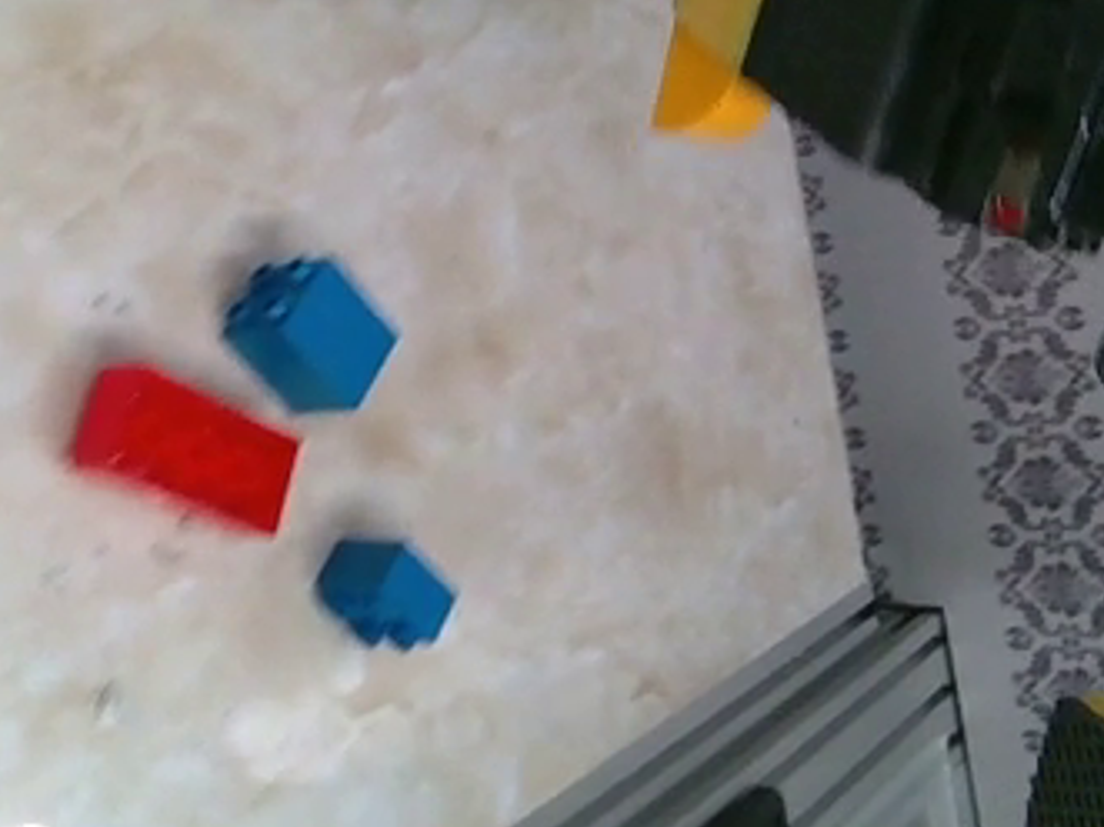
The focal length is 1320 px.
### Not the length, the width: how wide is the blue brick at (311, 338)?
5.1 centimetres

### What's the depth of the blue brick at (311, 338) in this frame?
40.1 centimetres

